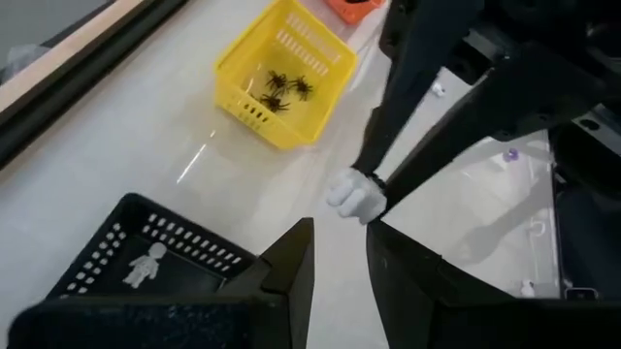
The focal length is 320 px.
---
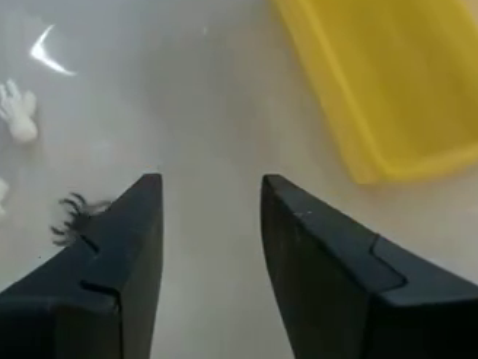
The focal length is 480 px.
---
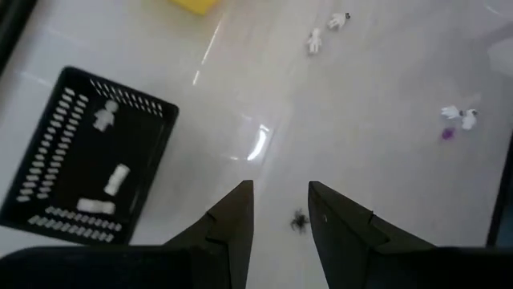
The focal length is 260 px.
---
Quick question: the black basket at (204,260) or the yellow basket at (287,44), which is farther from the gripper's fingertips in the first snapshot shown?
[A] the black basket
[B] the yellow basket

B

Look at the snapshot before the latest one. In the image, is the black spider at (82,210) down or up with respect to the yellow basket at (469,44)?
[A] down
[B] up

A

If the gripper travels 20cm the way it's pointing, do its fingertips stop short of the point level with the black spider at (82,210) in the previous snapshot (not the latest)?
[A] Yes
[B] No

B

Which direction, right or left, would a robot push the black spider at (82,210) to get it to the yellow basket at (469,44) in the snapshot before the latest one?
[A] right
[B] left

A

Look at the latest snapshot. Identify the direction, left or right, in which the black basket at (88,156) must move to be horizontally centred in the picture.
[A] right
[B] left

A

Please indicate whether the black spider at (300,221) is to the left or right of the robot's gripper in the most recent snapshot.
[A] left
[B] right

B

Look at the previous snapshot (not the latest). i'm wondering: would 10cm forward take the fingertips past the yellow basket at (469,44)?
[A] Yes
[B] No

B

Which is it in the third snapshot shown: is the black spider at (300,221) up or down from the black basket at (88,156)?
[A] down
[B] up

A

